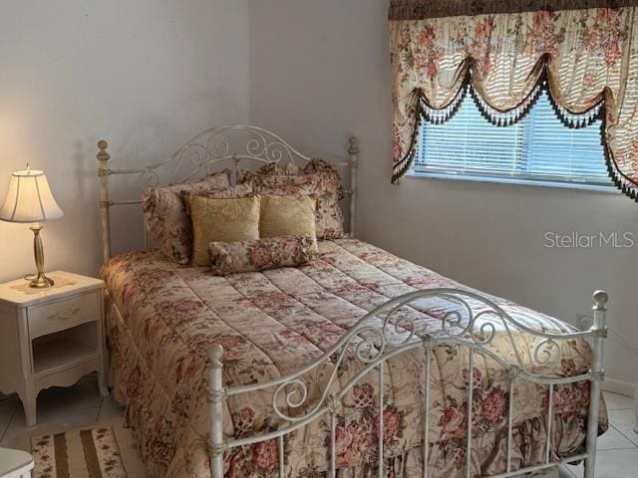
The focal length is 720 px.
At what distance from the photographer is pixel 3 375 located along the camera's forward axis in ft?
10.8

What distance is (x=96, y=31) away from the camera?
3738 mm

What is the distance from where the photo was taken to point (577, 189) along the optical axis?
354 cm

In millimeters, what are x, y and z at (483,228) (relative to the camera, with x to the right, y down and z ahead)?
(883, -56, 3881)

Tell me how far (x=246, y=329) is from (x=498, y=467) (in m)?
0.99

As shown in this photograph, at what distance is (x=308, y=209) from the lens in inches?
147

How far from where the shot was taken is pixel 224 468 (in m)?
2.10

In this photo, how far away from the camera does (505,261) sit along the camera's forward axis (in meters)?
3.84

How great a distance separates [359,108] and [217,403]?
2.58m

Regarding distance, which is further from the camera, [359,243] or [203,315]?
[359,243]

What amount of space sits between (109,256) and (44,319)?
2.22 feet

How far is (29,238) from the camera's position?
3605mm

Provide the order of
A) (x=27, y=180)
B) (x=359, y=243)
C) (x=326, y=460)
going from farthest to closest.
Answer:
1. (x=359, y=243)
2. (x=27, y=180)
3. (x=326, y=460)

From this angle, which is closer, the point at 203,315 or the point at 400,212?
the point at 203,315

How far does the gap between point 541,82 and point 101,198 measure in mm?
2280

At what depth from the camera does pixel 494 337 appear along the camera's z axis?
8.18 ft

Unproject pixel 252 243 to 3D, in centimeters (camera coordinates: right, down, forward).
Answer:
(-32, 2, 345)

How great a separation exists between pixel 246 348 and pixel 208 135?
7.28 feet

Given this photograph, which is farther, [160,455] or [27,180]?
[27,180]

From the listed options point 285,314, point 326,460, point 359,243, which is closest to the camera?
point 326,460

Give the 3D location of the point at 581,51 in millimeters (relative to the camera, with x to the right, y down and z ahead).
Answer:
(1197, -856, 3303)

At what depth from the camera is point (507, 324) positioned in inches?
101

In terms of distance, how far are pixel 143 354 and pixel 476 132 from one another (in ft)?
6.86
